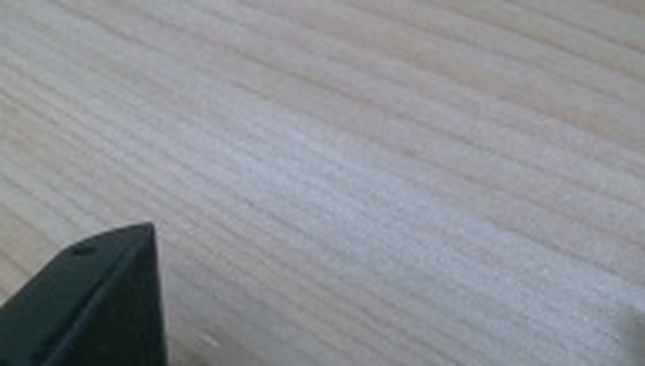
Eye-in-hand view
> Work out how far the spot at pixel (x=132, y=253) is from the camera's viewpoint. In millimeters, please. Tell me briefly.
Close to 83 mm.
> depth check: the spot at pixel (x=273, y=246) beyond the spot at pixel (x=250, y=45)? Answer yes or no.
No
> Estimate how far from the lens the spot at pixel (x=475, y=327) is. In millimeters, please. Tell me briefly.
109 mm.
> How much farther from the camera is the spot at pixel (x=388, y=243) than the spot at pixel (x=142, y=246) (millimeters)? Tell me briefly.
About 32 mm further away.
